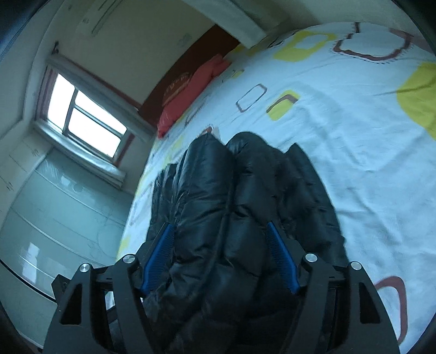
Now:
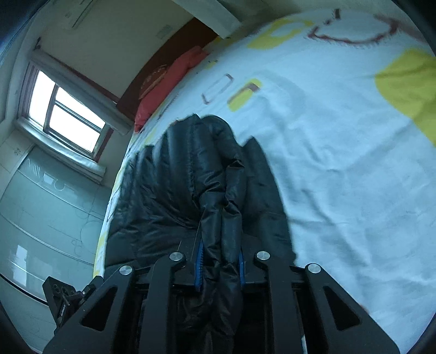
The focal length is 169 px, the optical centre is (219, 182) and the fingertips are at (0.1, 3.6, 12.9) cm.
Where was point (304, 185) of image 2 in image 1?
[349, 184]
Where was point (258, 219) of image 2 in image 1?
[311, 214]
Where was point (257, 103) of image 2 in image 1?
[297, 113]
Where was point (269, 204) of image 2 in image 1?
[319, 200]
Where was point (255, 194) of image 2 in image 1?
[305, 192]
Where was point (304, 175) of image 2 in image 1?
[348, 175]
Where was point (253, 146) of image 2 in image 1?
[297, 152]
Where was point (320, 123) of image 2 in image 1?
[356, 133]
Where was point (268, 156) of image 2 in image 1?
[313, 160]
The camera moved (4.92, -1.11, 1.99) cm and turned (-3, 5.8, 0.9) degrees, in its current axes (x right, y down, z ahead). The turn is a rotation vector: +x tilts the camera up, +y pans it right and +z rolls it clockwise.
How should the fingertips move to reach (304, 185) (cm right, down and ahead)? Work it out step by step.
In image 1: (349, 184)
Lens distortion: too large to triangulate
Depth by eye ≈ 14.1 cm
Right of the camera ≈ 7.8 cm
Down from the camera ≈ 0.3 cm
From the fingertips = (right, down, depth) - fingertips = (7.8, 0.3, 14.1) - (0.1, 3.6, 12.9) = (7.7, -3.3, 1.2) cm
Between the fingers? no
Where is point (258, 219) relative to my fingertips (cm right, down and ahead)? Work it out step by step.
In image 1: (311, 214)
Lens distortion: too large to triangulate
Depth by eye ≈ 13.5 cm
Right of the camera ≈ 3.2 cm
Down from the camera ≈ 3.1 cm
From the fingertips = (right, down, depth) - fingertips = (3.2, 3.1, 13.5) - (0.1, 3.6, 12.9) = (3.1, -0.5, 0.6) cm
Between the fingers? maybe
